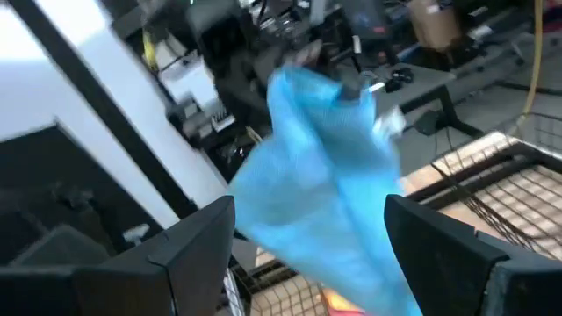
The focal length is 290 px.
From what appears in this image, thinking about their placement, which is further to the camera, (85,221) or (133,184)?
(133,184)

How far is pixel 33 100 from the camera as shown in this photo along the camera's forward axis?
2466mm

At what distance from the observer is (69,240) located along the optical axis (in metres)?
1.892

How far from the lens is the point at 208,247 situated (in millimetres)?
79

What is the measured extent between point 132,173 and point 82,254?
1.180 meters

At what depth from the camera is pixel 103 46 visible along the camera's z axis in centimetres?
311.0

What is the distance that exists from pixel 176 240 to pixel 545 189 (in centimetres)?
71.9

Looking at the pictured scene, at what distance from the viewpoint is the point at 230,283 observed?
66.3cm

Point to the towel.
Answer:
[325,167]

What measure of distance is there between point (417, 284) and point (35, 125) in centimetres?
324.2

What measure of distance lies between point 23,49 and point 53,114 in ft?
1.961

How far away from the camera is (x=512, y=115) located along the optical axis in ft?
7.577

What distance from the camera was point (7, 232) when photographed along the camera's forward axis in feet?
5.810

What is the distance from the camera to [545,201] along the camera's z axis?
52.7 centimetres

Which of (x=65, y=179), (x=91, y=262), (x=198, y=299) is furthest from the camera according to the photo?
(x=65, y=179)

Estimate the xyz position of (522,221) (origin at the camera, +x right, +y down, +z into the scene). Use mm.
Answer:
(434, 115, 518)

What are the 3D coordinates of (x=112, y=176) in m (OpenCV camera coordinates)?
(-1.677, 0.171, 2.746)
